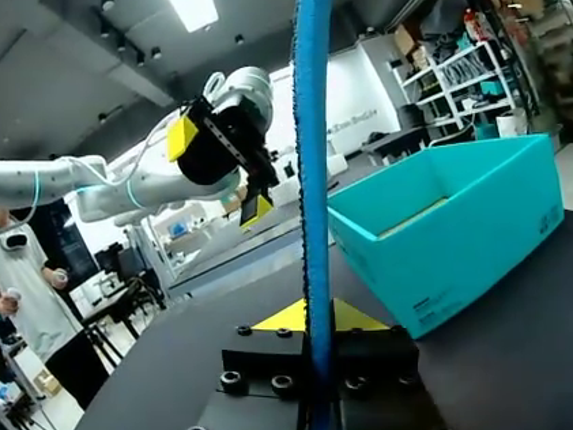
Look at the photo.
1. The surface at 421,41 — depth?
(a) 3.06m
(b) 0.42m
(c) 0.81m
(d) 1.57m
(a)
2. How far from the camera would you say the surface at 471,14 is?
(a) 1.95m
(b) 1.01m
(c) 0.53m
(a)
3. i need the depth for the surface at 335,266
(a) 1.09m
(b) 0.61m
(b)
